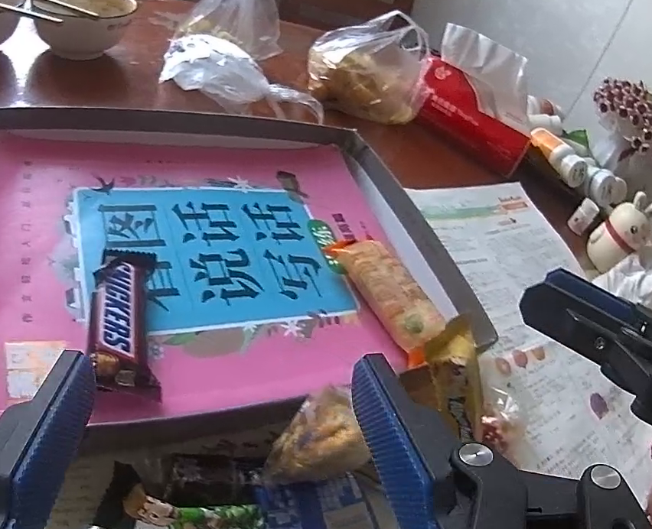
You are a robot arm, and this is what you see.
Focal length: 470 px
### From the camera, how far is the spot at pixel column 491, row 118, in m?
Around 0.59m.

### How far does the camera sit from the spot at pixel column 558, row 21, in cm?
Around 92cm.

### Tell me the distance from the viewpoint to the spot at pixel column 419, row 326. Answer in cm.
Around 29cm.

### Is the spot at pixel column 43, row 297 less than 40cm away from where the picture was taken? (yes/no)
Yes.

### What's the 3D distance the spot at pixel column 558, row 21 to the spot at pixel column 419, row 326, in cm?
Around 101cm.

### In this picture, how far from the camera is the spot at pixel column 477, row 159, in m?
Around 0.61m.

